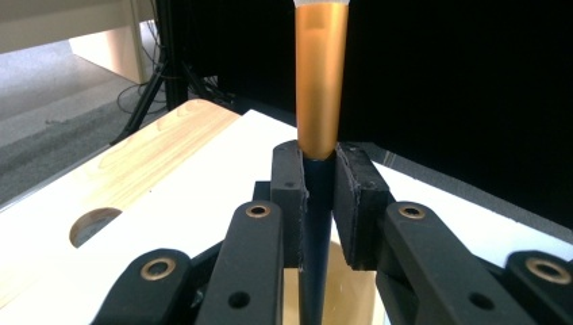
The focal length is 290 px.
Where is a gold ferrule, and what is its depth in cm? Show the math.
Location: (320, 16)
Edges: (296, 81), (341, 81)
Size in the image = 341 - 296 = 45 px
Real size ≈ 1.3 cm
Depth = focal length × real size / size in the image = 290 × 1.3 / 45 = 8.4 cm
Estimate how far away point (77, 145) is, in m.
1.237
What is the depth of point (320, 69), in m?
0.083
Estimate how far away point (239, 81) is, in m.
1.316
